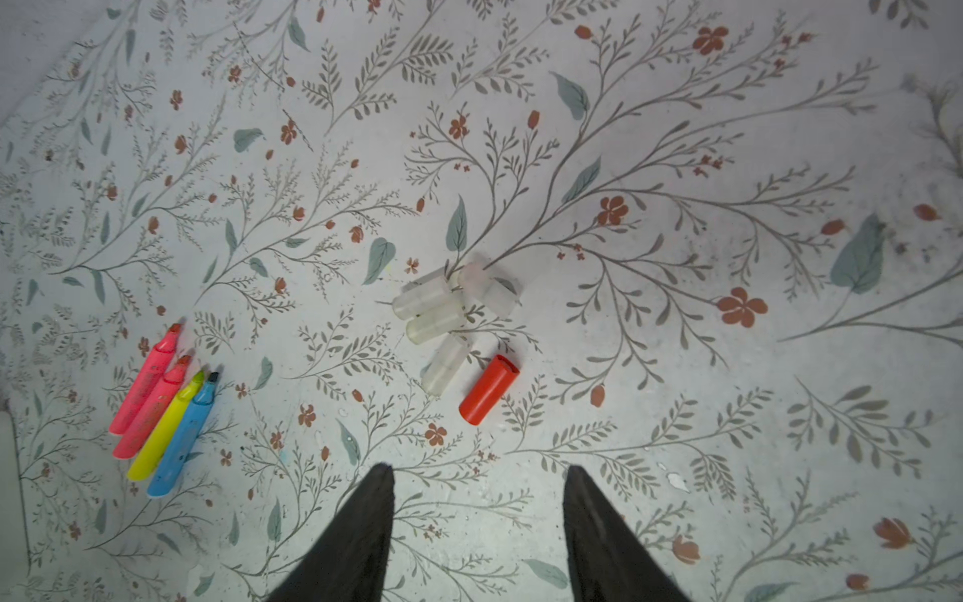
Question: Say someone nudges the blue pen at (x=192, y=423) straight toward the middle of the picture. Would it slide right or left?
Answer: right

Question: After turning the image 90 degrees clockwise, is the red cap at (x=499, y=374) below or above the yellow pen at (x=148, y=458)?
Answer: below

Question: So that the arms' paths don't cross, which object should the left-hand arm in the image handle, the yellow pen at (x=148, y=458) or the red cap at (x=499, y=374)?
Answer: the yellow pen

